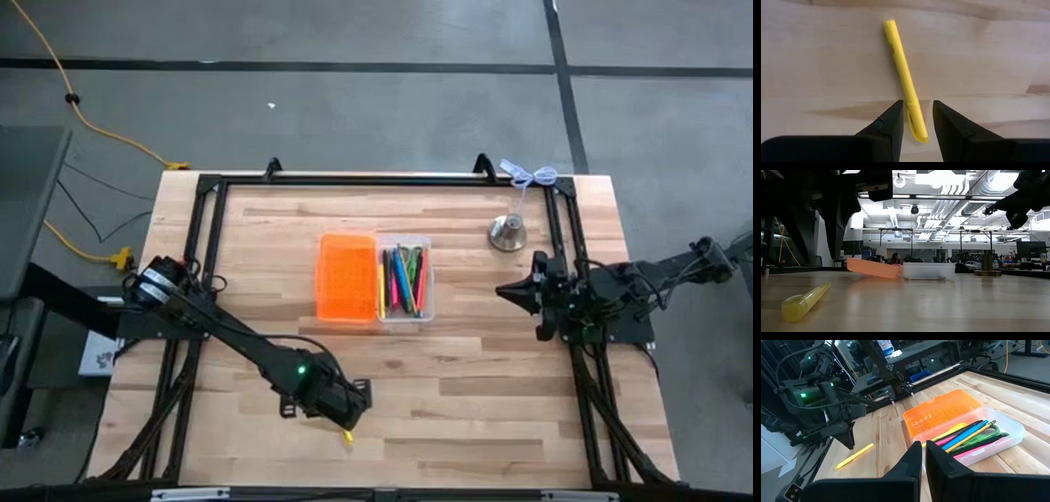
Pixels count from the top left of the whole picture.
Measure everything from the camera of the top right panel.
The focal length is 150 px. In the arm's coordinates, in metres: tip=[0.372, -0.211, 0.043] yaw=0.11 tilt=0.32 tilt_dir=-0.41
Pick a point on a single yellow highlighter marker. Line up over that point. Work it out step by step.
Single yellow highlighter marker: pixel (904, 78)
Spot straight below the gripper: (906, 83)
Gap right in the picture ≈ -0.001 m
Gap up in the picture ≈ 0.005 m
Picture right, in the arm's axes = (cos(yaw), sin(yaw)) = (cos(0.11), sin(0.11)) = (0.994, 0.110)
Picture up, in the arm's axes = (-sin(yaw), cos(yaw)) = (-0.110, 0.994)
Move = gap right × picture right + gap up × picture up = -0.001 × (0.994, 0.110) + 0.005 × (-0.110, 0.994) = (-0.002, 0.005) m
Target = tip + move = (0.372, -0.211) + (-0.002, 0.005) = (0.370, -0.206) m
Length of the move = √((-0.002)² + 0.005²) = 0.005 m
Lined up before the move (within 0.02 m)? 0.005 < 0.02, so yes
